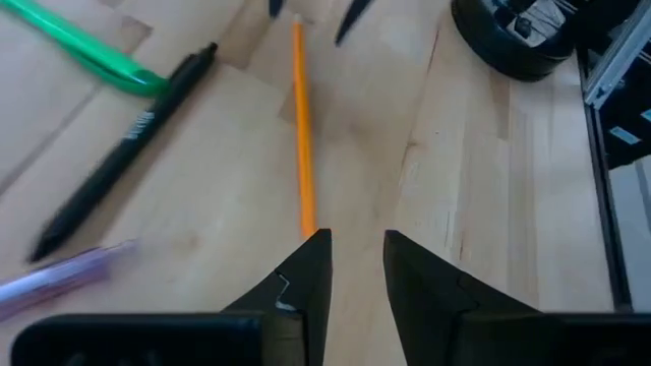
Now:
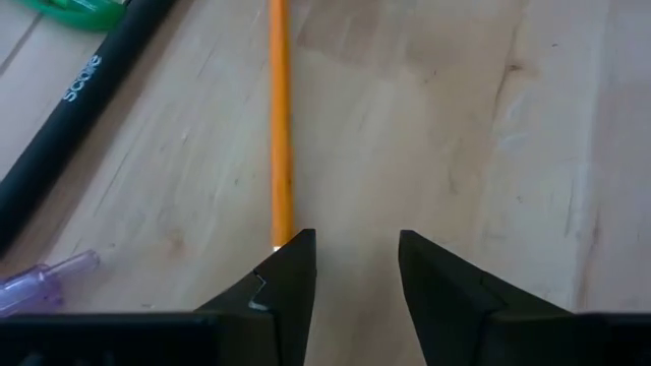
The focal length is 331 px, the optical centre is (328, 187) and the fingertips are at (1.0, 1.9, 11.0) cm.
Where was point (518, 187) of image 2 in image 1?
[416, 217]
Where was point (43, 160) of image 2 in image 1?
[108, 176]
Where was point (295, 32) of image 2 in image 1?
[277, 109]
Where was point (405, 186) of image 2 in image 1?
[346, 212]
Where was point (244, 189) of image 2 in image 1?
[243, 204]
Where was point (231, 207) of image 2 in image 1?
[233, 216]
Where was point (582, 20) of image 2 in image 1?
[453, 120]
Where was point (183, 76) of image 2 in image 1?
[202, 130]
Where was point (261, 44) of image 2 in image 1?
[255, 115]
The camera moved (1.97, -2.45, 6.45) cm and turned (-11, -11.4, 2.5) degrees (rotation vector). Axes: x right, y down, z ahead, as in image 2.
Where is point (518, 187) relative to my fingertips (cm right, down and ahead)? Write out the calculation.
Match in image 1: (416, 217)
Lens distortion: small
Without the rotation = (416, 217) rotated by (11, 11.4, -2.5) degrees = (492, 147)
Shift in y = 147 − 187 = -40 px
Pixels from centre = 147 − 187 = -40 px
Depth = (focal length × move down − pixels from centre × move ahead) ÷ shift = (331 × (-2.45) − (-40) × 6.45) ÷ (-40) = (-810.95 − (-258)) ÷ (-40) = -552.95 ÷ (-40) = 13.8 cm
Right of the camera = (x − centre x) × depth ÷ focal length = (518 − 328) × 13.8 ÷ 331 = 7.9 cm
Down from the camera = (y − centre y) × depth ÷ focal length = (187 − 187) × 13.8 ÷ 331 = 0.0 cm
From the fingertips = (right, down, depth) − fingertips = (7.9, 0.0, 13.8) − (1.0, 1.9, 11.0) = (6.9, -1.9, 2.8) cm
Would closing now pinch that exact spot? no
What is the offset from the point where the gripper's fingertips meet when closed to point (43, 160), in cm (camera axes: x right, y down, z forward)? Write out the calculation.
Match in image 1: (108, 176)
Lens distortion: small
Without the rotation = (108, 176) rotated by (11, 11.4, -2.5) degrees = (188, 123)
Shift in x = 188 − 43 = 145 px
Pixels from centre = 188 − 328 = -140 px
Depth = (focal length × move right − pixels from centre × move ahead) ÷ shift = (331 × 1.97 − (-140) × 6.45) ÷ 145 = (652.07 − (-903)) ÷ 145 = 1555.07 ÷ 145 = 10.7 cm
Right of the camera ≈ -9.4 cm
Down from the camera ≈ -0.9 cm
From the fingertips = (right, down, depth) − fingertips = (-9.4, -0.9, 10.7) − (1.0, 1.9, 11.0) = (-10.4, -2.8, -0.3) cm
Would closing now pinch that exact spot? no
